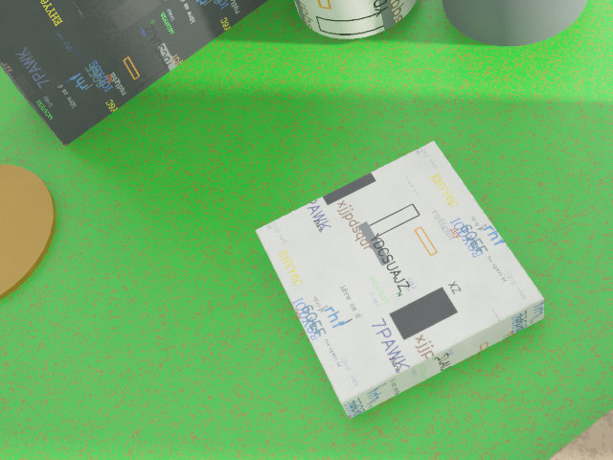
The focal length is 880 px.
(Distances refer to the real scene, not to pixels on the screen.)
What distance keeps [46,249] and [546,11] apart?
315 mm

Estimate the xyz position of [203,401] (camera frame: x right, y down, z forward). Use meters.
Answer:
(-0.051, 0.085, 0.439)

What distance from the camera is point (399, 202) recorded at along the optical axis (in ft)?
1.465

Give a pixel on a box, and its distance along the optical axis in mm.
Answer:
[398,278], 424 mm

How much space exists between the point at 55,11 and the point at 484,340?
29.0 cm

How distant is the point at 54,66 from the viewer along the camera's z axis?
19.97 inches

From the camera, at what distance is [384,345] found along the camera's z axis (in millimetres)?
407

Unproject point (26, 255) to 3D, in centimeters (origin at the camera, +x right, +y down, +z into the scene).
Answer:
(-16.0, 1.5, 50.7)

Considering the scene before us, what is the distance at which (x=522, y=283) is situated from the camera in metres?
0.408

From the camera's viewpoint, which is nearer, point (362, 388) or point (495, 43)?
point (362, 388)

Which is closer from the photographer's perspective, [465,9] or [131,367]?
[131,367]

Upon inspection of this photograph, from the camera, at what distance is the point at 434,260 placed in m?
0.425

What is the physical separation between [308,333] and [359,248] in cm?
5.1

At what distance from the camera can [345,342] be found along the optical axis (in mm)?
413

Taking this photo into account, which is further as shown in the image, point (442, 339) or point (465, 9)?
point (465, 9)

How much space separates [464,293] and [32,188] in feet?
0.896

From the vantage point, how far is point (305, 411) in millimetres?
424

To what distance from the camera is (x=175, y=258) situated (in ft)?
1.599
